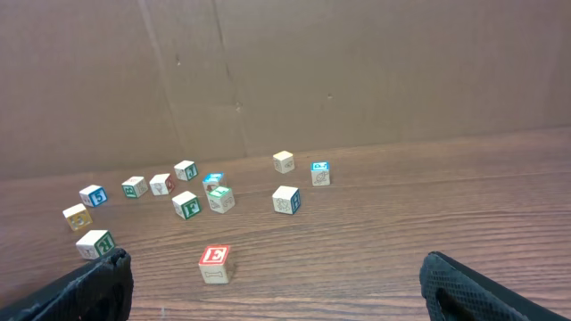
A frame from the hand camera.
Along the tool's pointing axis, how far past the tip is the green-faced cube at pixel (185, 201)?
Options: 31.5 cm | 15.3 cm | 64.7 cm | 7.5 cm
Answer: 31.5 cm
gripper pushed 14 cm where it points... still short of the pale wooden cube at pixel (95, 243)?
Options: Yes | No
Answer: Yes
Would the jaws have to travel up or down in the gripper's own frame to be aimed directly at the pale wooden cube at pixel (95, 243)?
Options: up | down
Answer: down
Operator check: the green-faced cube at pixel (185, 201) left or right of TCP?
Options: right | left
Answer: left
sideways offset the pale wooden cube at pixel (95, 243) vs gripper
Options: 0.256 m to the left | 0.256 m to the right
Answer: 0.256 m to the left
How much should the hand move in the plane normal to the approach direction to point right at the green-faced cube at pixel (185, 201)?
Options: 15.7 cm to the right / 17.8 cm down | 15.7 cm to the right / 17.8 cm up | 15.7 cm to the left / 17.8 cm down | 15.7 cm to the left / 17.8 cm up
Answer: 15.7 cm to the left / 17.8 cm down
